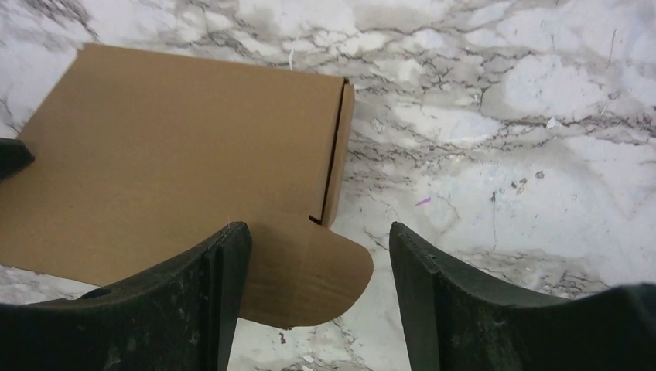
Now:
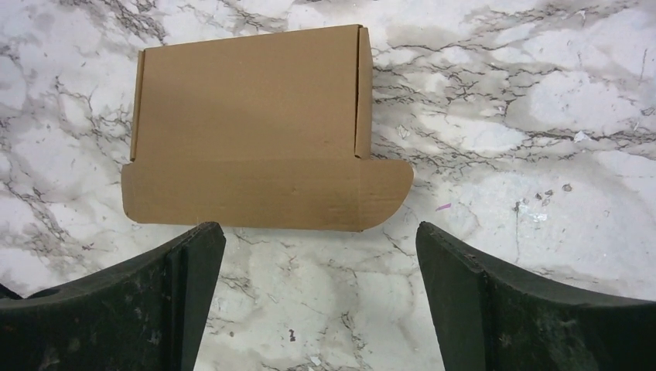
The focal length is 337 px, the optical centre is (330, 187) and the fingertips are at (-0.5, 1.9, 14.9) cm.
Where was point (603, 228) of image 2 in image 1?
[571, 211]
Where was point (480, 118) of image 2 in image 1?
[456, 108]
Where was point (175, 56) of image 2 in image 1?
[120, 59]
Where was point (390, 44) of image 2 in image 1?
[358, 27]
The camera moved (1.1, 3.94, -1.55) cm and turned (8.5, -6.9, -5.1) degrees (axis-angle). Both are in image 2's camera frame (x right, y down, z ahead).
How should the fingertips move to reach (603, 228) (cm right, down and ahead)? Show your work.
In image 1: (571, 211)
Lens distortion: small
Corrected for the turn = (571, 211) rotated by (-8.5, 6.9, 5.1) degrees = (641, 294)
Shift in y = 294 - 228 = 66 px
Pixels from centre = 294 - 187 = 107 px
Depth = (focal length * move down - pixels from centre * move ahead) / shift = (337 * 3.94 - 107 * (-1.55)) / 66 = (1327.78 - (-165.85)) / 66 = 1493.63 / 66 = 22.6 cm
Right of the camera ~ 18.6 cm
Down from the camera ~ 2.8 cm
Offset = (right, down, depth) - fingertips = (18.6, 2.8, 22.6) - (-0.5, 1.9, 14.9) = (19.1, 0.9, 7.7) cm
Is that point where the fingertips would close? no
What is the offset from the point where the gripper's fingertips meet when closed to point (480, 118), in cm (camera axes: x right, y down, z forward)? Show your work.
In image 1: (456, 108)
Lens distortion: small
Corrected for the turn = (456, 108) rotated by (-8.5, 6.9, 5.1) degrees = (506, 170)
Shift in y = 170 - 118 = 52 px
Pixels from centre = 170 - 187 = -17 px
Depth = (focal length * move down - pixels from centre * move ahead) / shift = (337 * 3.94 - (-17) * (-1.55)) / 52 = (1327.78 - 26.35) / 52 = 1301.43 / 52 = 25.0 cm
Right of the camera ~ 11.3 cm
Down from the camera ~ -5.1 cm
Offset = (right, down, depth) - fingertips = (11.3, -5.1, 25.0) - (-0.5, 1.9, 14.9) = (11.8, -7.0, 10.1) cm
Is that point where the fingertips would close? no
